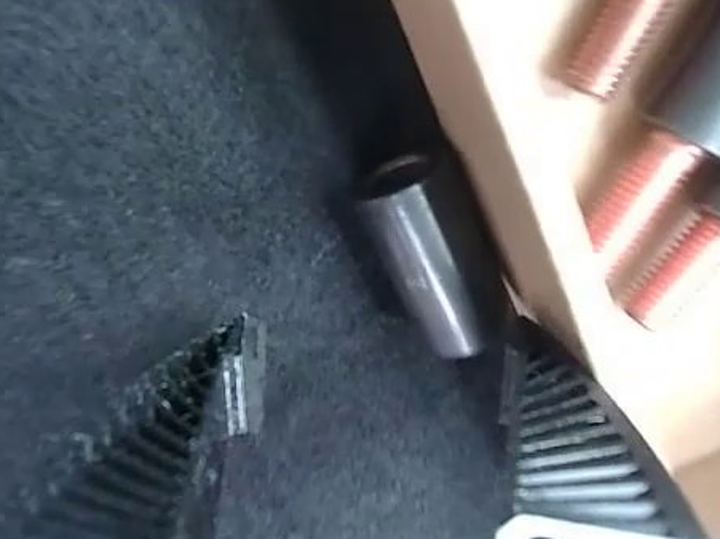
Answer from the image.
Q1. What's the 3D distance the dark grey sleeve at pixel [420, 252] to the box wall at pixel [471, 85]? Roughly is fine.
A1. 4 centimeters

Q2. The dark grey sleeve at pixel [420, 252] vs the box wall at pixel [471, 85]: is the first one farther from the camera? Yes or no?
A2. Yes

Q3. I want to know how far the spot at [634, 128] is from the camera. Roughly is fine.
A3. 15 centimeters

